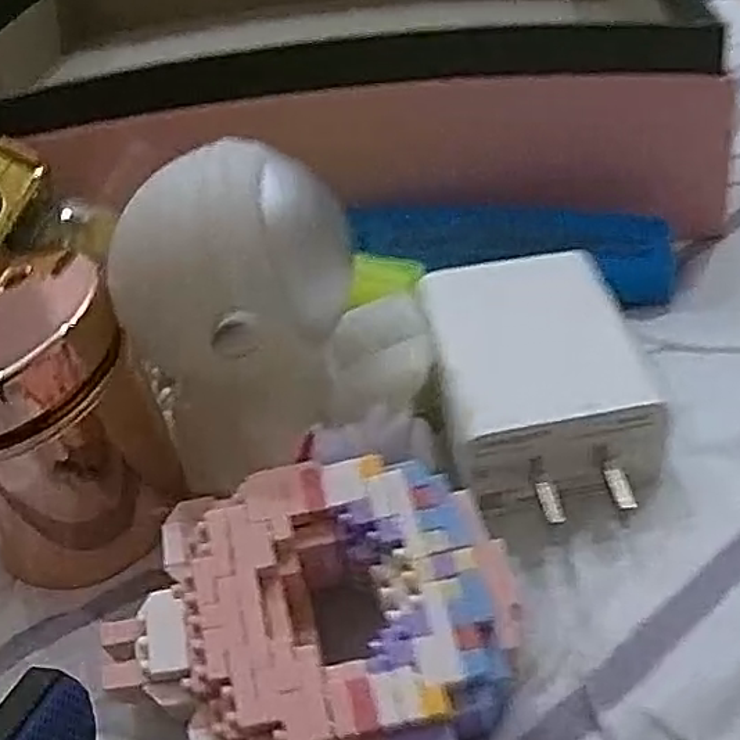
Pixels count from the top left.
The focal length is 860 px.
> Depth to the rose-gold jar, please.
125 millimetres
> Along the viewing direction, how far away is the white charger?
148 millimetres
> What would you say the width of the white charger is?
37 millimetres
